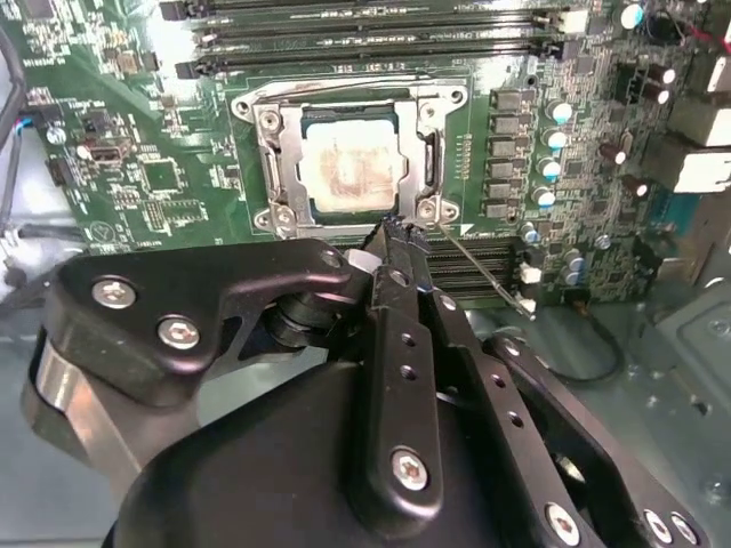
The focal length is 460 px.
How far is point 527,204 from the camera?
226 millimetres

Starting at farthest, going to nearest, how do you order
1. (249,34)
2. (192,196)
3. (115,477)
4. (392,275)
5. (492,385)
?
(192,196) > (249,34) > (392,275) > (492,385) > (115,477)

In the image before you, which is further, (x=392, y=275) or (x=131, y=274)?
(x=392, y=275)

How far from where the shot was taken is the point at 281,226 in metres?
0.228

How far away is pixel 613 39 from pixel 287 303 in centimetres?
17.7

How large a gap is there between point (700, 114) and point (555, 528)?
0.192 meters

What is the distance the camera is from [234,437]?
0.203 ft

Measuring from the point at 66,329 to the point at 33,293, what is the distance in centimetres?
24.6

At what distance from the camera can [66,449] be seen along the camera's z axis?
76 millimetres

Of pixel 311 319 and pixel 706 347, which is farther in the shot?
pixel 706 347

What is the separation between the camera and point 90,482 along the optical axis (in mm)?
182

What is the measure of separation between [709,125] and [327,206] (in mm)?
162

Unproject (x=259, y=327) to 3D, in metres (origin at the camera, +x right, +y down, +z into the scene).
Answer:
(-0.024, 0.013, 0.107)

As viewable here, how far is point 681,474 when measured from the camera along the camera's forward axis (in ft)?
0.569

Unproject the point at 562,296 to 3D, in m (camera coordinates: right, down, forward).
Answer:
(0.113, 0.014, 0.257)

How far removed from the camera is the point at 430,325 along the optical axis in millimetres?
115

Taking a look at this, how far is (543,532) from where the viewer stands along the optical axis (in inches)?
2.41

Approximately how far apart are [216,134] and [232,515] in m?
0.185

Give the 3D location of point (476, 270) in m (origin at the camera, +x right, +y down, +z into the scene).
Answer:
(0.061, -0.001, 0.244)

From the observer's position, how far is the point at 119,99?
19.7cm

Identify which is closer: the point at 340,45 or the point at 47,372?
the point at 47,372

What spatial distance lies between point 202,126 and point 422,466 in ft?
0.611

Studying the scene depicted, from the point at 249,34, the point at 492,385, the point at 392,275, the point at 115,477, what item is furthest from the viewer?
the point at 249,34
